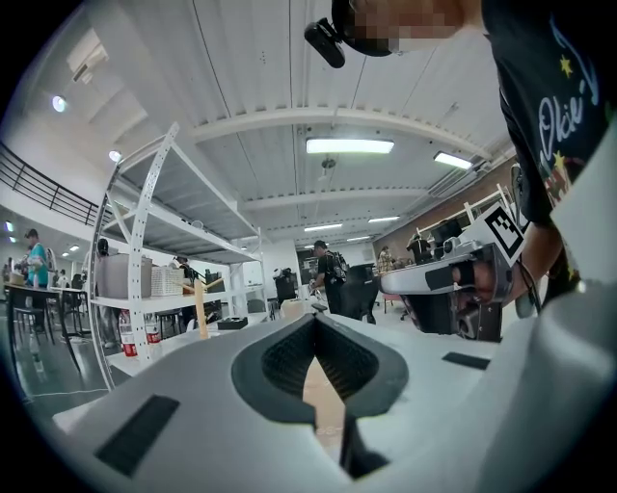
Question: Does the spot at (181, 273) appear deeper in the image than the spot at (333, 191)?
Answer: no

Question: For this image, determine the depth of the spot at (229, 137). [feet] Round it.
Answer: The spot at (229, 137) sits about 5 ft away.

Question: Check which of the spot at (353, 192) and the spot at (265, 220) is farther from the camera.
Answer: The spot at (265, 220) is more distant.

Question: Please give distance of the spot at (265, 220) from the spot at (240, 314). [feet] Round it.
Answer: Best guess: 9 ft.

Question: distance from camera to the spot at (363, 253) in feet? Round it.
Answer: The spot at (363, 253) sits about 17 ft away.

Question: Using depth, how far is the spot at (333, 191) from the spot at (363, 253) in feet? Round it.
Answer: Just about 9 ft.

